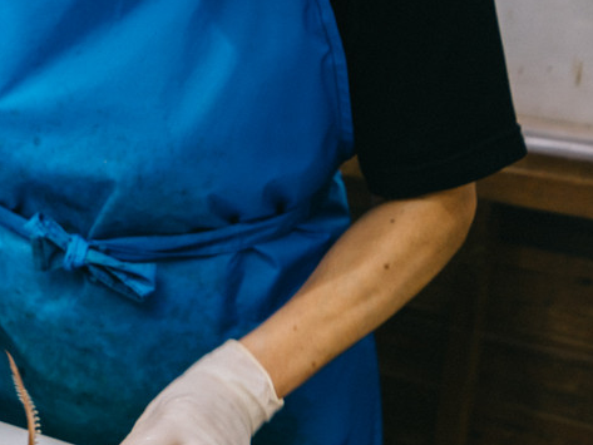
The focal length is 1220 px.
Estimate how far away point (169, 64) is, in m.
1.030
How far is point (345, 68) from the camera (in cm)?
105.5
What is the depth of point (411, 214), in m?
1.097
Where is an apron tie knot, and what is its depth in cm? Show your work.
Position in the image: (87, 258)
Opposite edges: (25, 228), (152, 290)
Size in pixels = √((152 - 25)² + (290 - 228)²) = 141 px
Real size ≈ 13.0 cm
Distance from the camera = focal length · real size / size in pixels = 1220 · 13.0 / 141 = 112.5 cm
